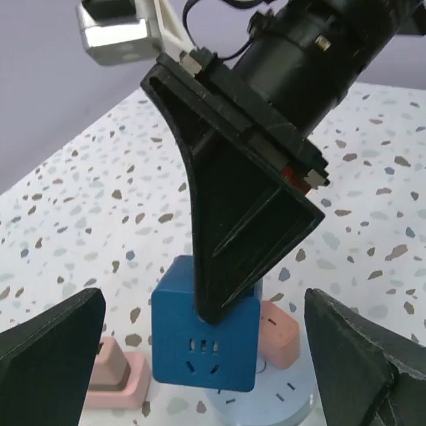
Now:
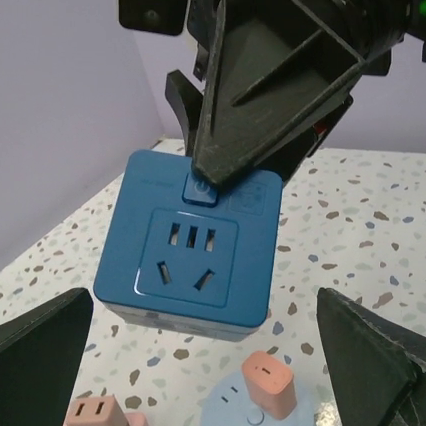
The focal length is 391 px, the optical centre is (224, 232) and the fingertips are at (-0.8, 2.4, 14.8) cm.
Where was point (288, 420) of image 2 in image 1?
[290, 370]
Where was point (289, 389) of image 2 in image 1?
[294, 342]
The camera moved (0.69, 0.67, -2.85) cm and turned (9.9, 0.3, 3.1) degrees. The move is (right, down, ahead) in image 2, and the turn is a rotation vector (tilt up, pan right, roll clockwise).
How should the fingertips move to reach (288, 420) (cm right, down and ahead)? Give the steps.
Same point in image 1: (290, 370)
Lens distortion: small
Without the rotation = (290, 370) rotated by (-9.9, -0.3, -3.1) degrees = (303, 447)
Disparity in y = 447 - 420 = 27 px
Pixels from centre = 447 - 232 = 215 px
Depth = (focal length * move down - pixels from centre * move ahead) / disparity = (391 * 0.67 - 215 * (-2.85)) / 27 = (261.97 - (-612.75)) / 27 = 874.72 / 27 = 32.4 cm
Right of the camera ~ 5.4 cm
Down from the camera ~ 15.7 cm
From the fingertips = (right, down, depth) - fingertips = (5.4, 15.7, 32.4) - (-0.8, 2.4, 14.8) = (6.2, 13.3, 17.6) cm
If I closed now, would that point be between the fingertips? no
